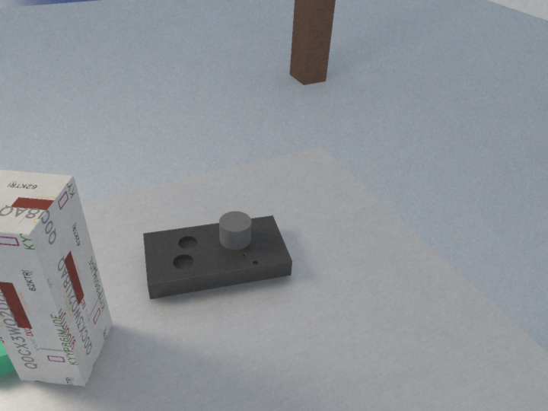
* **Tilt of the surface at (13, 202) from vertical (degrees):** 90
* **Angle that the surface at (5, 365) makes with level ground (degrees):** 90
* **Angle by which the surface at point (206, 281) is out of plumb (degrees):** 0
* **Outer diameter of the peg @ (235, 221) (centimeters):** 5.0
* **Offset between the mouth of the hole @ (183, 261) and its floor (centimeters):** 0.9
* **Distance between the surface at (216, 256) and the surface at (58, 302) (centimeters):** 27.0
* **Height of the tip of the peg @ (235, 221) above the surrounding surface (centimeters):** 3.7
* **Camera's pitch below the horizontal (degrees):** 38
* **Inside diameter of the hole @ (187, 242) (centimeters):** 3.0
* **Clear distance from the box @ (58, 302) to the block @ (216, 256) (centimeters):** 6.1
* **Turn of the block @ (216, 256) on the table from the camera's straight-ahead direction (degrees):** 73
